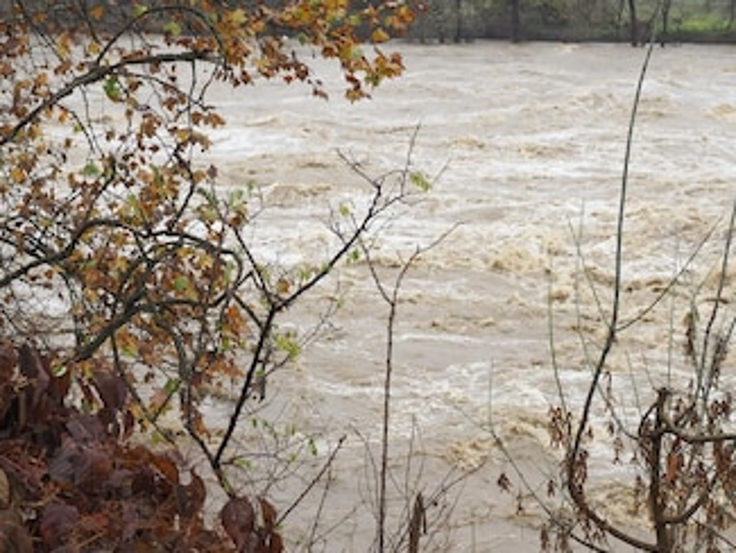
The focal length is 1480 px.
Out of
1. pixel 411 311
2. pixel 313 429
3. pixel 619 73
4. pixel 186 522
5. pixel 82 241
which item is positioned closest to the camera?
pixel 186 522

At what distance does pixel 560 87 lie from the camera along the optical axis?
32.0 m

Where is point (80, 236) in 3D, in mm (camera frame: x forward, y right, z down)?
(5277, -1034, -142)

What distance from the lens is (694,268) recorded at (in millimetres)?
14760

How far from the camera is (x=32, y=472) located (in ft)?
7.01

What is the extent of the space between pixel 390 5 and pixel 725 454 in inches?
86.6

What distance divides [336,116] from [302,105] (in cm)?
111

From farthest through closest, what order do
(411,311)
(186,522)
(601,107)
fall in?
(601,107) > (411,311) > (186,522)

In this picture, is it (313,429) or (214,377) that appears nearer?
(214,377)

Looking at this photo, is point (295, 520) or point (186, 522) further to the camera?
point (295, 520)

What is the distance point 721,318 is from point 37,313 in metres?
7.58

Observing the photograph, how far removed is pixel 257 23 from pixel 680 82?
2741 centimetres

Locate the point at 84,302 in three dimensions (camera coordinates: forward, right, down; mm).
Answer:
(5791, -1117, 103)

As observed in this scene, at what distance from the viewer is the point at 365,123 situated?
25190 millimetres

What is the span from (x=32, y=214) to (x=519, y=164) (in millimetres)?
16199

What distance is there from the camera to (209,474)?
678 cm

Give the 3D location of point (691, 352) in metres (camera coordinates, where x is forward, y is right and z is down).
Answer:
(4.41, 0.96, 0.23)

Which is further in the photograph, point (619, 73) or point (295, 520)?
point (619, 73)

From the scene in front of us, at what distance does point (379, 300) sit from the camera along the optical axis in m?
14.0

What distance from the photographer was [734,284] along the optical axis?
14.3m

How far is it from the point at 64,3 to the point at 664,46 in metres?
38.8

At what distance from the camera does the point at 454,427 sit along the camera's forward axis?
10.7 meters

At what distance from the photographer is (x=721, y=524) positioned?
5.17 metres
